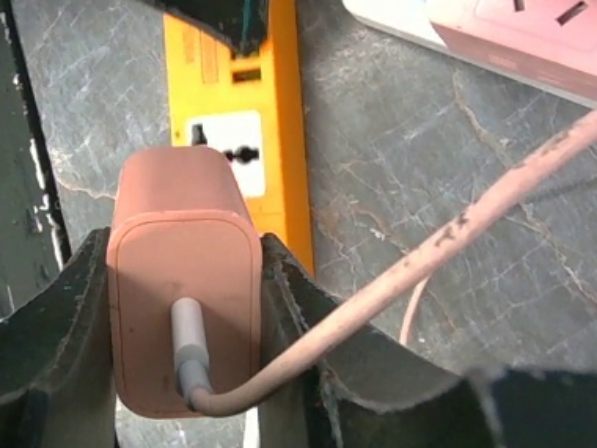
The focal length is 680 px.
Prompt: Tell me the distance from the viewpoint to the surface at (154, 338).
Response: Maybe 12.1cm.

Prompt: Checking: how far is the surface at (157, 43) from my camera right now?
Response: That's 31.4cm.

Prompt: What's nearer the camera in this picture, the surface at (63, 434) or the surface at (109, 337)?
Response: the surface at (63, 434)

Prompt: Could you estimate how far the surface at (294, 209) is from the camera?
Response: I'd estimate 28.1cm.

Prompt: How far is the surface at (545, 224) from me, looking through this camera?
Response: Roughly 27.2cm.

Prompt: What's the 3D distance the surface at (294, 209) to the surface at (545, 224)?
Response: The distance is about 9.5cm.

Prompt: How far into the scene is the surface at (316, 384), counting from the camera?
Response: Somewhere near 7.5cm.

